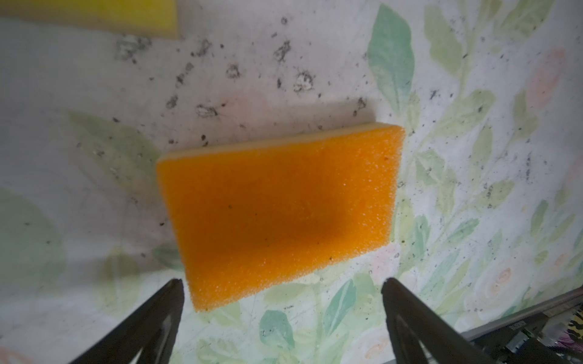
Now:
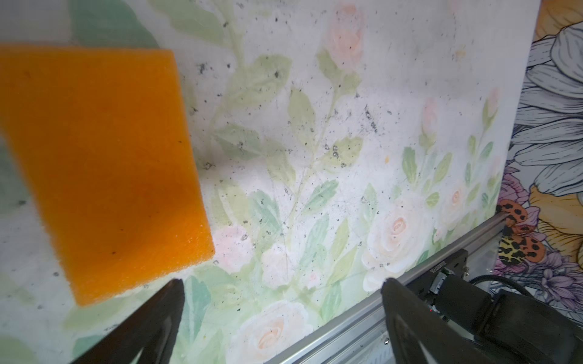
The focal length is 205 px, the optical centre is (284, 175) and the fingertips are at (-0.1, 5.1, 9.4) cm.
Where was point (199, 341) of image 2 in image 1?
[332, 337]
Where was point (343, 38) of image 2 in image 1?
[541, 82]
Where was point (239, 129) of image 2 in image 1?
[434, 156]
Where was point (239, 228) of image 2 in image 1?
[397, 246]
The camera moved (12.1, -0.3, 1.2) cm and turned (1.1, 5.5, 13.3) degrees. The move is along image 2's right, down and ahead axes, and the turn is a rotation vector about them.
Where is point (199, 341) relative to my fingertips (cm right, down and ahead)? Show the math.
In image 1: (332, 337)
Lens distortion: small
Corrected for the turn = (332, 337) rotated by (-1.1, -5.5, -13.3) degrees = (348, 326)
Shift in x = 348 - 199 = 149 px
Pixels from centre = 348 - 284 = 64 px
Depth = (focal length * move right - pixels from centre * move ahead) / shift = (205 * 12.1 - 64 * 1.2) / 149 = (2480.5 - 76.8) / 149 = 2403.7 / 149 = 16.1 cm
Right of the camera: about -6.6 cm
Down from the camera: about 12.3 cm
From the fingertips = (right, down, depth) - fingertips = (-6.6, 12.3, 16.1) - (-0.1, 5.1, 9.4) = (-6.5, 7.2, 6.7) cm
If I closed now, would that point be between the fingertips? no
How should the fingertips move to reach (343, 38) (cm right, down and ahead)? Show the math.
In image 1: (541, 82)
Lens distortion: small
Corrected for the turn = (541, 82) rotated by (-1.1, -5.5, -13.3) degrees = (470, 47)
Shift in x = 470 - 343 = 127 px
Pixels from centre = 470 - 284 = 186 px
Depth = (focal length * move right - pixels from centre * move ahead) / shift = (205 * 12.1 - 186 * 1.2) / 127 = (2480.5 - 223.2) / 127 = 2257.3 / 127 = 17.8 cm
Right of the camera: about 5.2 cm
Down from the camera: about -11.1 cm
From the fingertips = (right, down, depth) - fingertips = (5.2, -11.1, 17.8) - (-0.1, 5.1, 9.4) = (5.3, -16.2, 8.4) cm
If I closed now, would that point be between the fingertips? no
